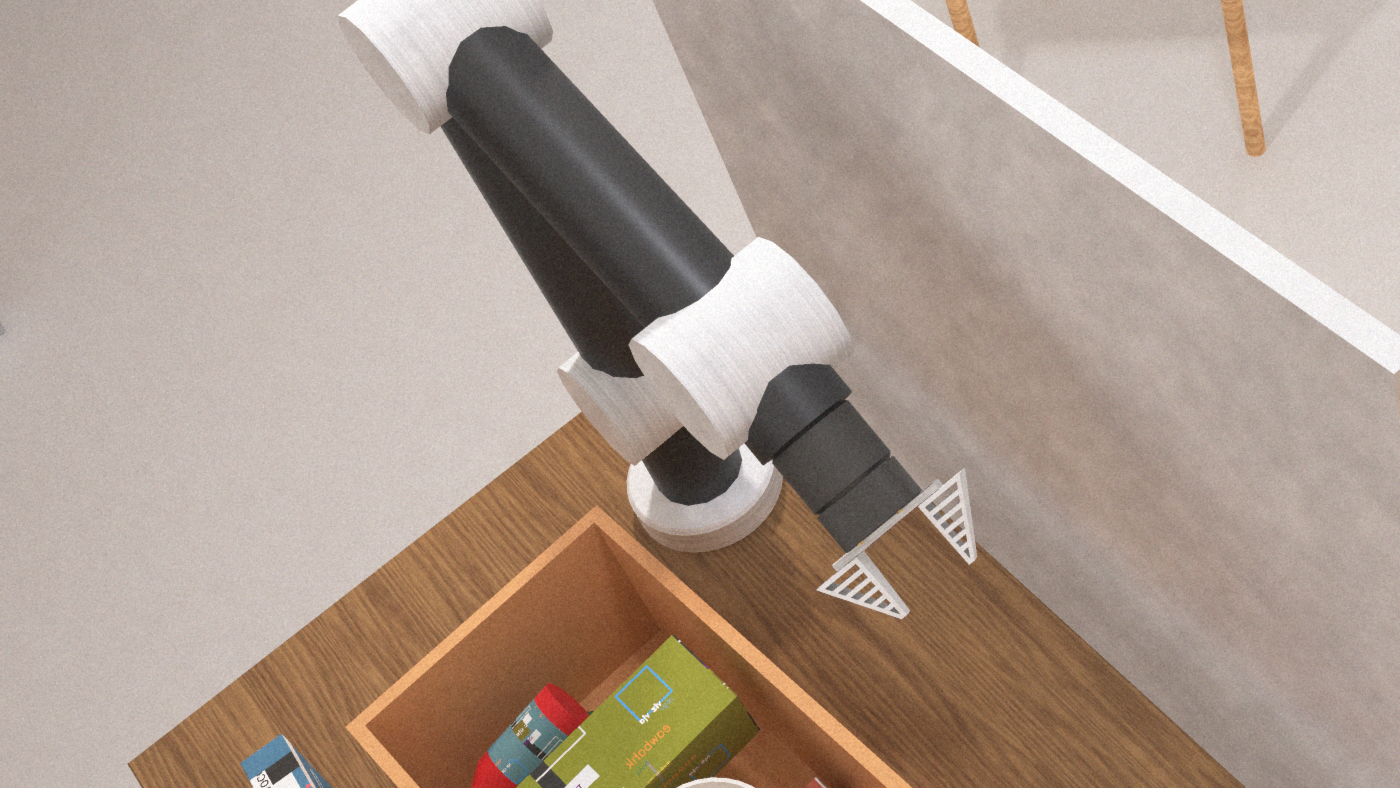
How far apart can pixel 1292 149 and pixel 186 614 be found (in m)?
1.763

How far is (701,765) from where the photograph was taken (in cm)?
163.0

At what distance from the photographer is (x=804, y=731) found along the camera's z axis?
1.633 meters

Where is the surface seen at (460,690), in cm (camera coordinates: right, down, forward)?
(-18.9, 23.4, 173.7)

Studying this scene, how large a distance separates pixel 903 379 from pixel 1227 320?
700mm

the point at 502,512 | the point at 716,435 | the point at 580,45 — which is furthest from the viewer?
the point at 580,45

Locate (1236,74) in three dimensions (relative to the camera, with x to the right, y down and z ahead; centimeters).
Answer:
(74.7, -44.5, 306.0)

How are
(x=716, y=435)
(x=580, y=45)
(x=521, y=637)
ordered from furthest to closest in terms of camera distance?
(x=580, y=45) > (x=521, y=637) > (x=716, y=435)

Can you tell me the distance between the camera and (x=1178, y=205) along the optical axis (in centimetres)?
124.1

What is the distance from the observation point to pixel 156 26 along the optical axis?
4.198 m

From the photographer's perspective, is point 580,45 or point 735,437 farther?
point 580,45

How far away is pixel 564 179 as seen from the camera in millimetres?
1481

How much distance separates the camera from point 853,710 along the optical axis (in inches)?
69.35

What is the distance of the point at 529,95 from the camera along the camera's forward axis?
1.495 meters

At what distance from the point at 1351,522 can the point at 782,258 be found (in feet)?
1.304

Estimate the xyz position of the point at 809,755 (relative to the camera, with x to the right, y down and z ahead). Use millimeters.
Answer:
(84, 279, 1695)

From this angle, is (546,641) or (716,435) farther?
(546,641)

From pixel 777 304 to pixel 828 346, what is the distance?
46mm

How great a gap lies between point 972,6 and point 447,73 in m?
2.166

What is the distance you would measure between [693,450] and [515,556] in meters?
0.225

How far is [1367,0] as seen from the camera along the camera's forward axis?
3298mm

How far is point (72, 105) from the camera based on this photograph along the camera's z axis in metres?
4.130
